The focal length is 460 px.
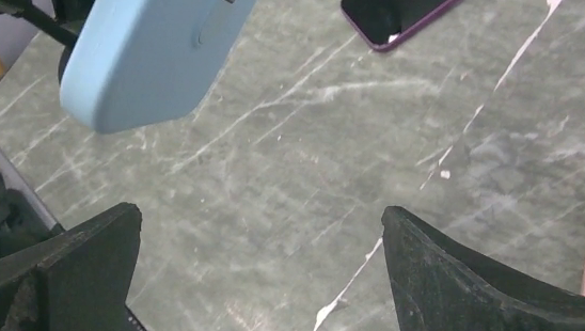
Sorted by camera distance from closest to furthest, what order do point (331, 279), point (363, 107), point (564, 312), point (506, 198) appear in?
point (564, 312) < point (506, 198) < point (331, 279) < point (363, 107)

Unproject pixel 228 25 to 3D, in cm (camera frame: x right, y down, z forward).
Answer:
(-2.1, -4.6, 15.0)

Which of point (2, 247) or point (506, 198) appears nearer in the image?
point (506, 198)

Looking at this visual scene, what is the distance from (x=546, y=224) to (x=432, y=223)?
2.90 inches

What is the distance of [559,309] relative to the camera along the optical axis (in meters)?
0.070

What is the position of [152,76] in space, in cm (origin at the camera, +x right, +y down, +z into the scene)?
(-3.8, -2.4, 12.3)

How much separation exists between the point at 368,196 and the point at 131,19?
287 mm

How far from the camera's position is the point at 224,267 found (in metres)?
0.393

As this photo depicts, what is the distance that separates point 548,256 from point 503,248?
28mm

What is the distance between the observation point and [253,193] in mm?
403

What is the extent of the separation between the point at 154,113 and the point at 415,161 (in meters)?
0.266

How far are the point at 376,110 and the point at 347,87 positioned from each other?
1.38 inches

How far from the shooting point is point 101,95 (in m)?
0.105

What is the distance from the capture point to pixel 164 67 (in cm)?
12.7

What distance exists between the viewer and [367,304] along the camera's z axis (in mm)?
345

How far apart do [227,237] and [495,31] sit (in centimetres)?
27.7

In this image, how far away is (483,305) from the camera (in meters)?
0.078

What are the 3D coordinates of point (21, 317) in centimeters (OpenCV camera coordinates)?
(-4.9, 2.7, 8.2)

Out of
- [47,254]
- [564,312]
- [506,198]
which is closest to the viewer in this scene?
[564,312]

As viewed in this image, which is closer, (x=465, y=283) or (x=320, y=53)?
(x=465, y=283)

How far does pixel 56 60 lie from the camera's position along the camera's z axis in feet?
1.796

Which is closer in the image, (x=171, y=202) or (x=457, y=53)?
(x=457, y=53)

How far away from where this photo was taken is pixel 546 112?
1.119 feet
